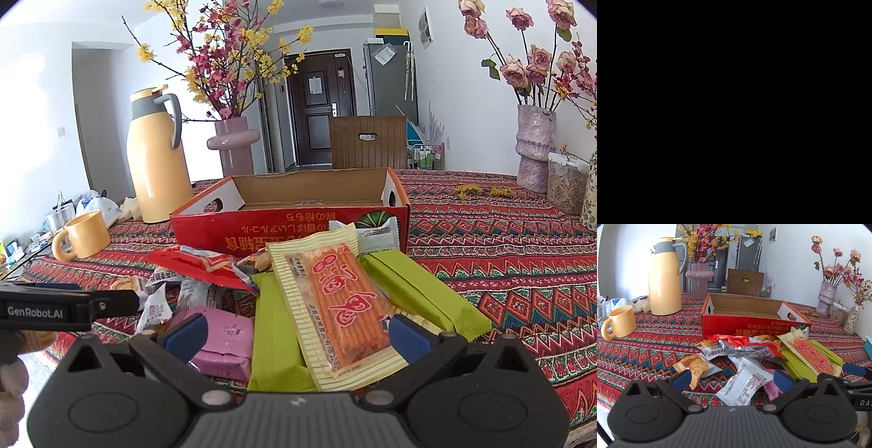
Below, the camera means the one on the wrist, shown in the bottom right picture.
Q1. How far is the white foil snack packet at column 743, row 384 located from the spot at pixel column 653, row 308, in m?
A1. approx. 0.447 m

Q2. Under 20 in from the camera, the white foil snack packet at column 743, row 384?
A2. yes

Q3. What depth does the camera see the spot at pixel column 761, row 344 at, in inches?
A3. approx. 7.8 in

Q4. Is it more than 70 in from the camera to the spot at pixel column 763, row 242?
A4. yes

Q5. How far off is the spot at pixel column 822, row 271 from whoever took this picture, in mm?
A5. approx. 855 mm

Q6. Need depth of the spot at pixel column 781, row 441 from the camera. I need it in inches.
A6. approx. 1.4 in

